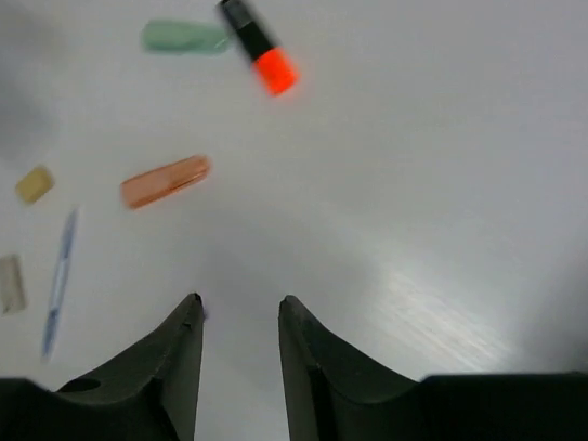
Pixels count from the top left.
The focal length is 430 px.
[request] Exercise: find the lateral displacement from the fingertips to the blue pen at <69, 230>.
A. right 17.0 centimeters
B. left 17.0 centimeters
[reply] B.
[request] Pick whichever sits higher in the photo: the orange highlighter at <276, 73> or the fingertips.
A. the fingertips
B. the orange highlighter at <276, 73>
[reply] B.
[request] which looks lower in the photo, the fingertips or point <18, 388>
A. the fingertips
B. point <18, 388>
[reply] B.
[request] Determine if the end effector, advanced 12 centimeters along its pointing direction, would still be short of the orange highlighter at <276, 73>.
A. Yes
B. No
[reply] A.
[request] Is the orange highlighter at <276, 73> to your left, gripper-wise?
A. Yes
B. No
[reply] B.
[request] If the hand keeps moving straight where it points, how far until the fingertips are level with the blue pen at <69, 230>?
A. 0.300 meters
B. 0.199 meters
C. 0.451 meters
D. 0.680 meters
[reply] B.
